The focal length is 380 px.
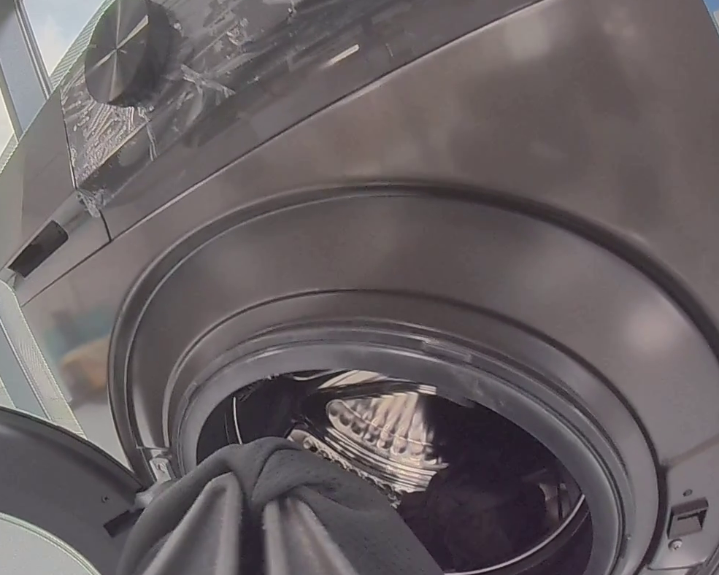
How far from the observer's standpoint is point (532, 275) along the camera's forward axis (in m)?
0.152

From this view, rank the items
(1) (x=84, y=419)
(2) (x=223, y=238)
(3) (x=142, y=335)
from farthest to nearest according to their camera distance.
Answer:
1. (1) (x=84, y=419)
2. (3) (x=142, y=335)
3. (2) (x=223, y=238)

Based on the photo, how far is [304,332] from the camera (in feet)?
0.630

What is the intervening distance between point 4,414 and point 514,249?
363 millimetres

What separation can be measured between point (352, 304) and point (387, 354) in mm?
28

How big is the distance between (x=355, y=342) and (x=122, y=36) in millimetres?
197

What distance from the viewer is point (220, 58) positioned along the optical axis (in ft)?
0.456

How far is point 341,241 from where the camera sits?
17.0cm

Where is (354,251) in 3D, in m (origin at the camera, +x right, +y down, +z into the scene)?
(-0.002, -0.016, 0.171)

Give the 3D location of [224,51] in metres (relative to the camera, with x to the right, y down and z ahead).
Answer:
(-0.052, -0.102, 0.137)

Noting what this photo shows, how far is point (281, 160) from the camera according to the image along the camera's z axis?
0.518ft

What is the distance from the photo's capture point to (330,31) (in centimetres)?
12.9

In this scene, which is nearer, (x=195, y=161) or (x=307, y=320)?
(x=195, y=161)

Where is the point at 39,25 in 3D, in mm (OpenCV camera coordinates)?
(-1130, -1030, 900)

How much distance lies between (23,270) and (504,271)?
369 millimetres

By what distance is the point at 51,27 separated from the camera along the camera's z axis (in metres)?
0.890

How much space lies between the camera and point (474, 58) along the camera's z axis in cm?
12.6

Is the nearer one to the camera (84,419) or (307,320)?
(307,320)

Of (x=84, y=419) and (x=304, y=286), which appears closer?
(x=304, y=286)

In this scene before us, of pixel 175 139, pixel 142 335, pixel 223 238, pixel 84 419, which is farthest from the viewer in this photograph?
pixel 84 419

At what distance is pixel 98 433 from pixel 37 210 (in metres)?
0.234

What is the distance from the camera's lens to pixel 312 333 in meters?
0.191

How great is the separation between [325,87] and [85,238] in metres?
0.190
